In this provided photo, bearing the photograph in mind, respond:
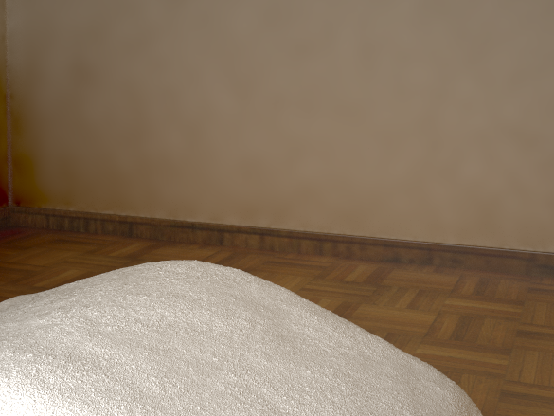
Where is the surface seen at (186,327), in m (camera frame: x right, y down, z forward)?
(-0.12, 0.16, 1.13)

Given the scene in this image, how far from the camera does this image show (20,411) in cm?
88

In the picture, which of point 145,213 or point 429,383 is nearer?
point 429,383

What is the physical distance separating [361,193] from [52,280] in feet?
4.26

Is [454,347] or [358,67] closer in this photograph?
[454,347]

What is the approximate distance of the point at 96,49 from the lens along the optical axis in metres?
3.86

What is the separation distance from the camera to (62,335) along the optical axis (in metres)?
1.03

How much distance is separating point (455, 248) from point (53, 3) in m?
2.17

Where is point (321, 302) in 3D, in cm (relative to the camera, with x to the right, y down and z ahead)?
(15, 33, 295)

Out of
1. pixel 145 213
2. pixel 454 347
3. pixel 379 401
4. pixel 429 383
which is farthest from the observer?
pixel 145 213

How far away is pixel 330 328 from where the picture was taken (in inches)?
50.4

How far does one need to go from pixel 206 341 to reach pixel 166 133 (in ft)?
9.14

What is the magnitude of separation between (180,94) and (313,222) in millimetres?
836

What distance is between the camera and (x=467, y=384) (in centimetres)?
225

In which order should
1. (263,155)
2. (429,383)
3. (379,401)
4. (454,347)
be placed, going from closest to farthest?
1. (379,401)
2. (429,383)
3. (454,347)
4. (263,155)

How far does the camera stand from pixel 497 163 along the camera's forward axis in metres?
3.32

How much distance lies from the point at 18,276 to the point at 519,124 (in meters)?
2.03

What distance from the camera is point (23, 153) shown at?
4.10 meters

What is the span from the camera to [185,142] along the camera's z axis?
3781 millimetres

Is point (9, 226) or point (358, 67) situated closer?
point (358, 67)

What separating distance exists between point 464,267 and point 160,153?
1438mm

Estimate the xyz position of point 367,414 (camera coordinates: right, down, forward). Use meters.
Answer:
(0.11, 0.26, 1.09)

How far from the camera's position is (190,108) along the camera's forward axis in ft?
12.3
